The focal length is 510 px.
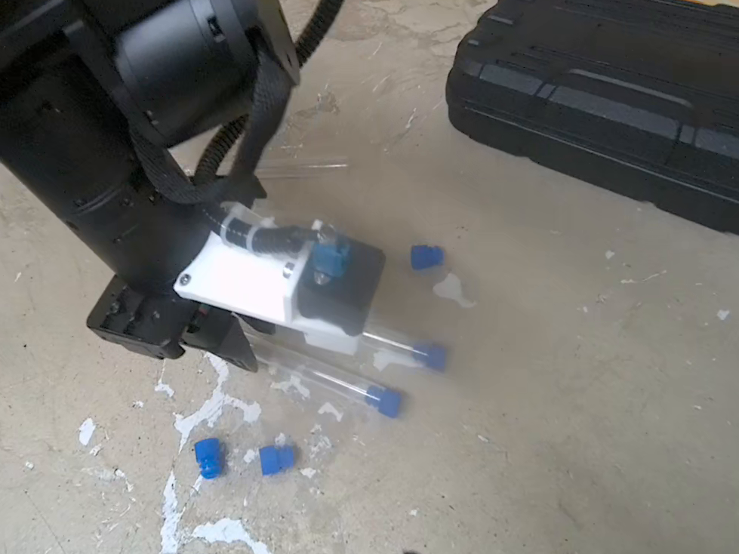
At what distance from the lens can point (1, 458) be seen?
313 millimetres

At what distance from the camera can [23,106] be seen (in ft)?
0.545

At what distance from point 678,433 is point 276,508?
0.236 meters

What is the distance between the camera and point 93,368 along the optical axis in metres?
0.349

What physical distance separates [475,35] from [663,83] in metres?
0.131

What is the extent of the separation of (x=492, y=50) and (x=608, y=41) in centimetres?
7.8

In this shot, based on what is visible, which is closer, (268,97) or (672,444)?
(268,97)

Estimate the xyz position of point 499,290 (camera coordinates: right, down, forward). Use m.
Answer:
(0.087, 0.009, 0.378)

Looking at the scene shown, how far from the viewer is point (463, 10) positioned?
56.1 cm

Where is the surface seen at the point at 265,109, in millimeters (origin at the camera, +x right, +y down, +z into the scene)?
(-38, -55, 178)

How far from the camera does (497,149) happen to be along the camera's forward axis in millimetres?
450

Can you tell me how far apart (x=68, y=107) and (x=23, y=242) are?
0.315 m

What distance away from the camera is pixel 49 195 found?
19.0cm

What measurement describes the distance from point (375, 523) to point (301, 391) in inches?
3.53

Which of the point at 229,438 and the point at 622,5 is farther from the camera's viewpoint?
the point at 622,5

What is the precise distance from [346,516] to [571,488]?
127mm

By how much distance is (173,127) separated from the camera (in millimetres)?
181

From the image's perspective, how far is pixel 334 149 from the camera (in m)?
0.460

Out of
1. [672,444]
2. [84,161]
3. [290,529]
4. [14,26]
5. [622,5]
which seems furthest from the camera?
[622,5]

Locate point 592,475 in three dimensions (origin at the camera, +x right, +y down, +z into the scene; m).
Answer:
(0.122, 0.105, 0.309)

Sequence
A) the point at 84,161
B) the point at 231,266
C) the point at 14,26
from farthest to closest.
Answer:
the point at 231,266 > the point at 84,161 > the point at 14,26

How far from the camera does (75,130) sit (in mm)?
180
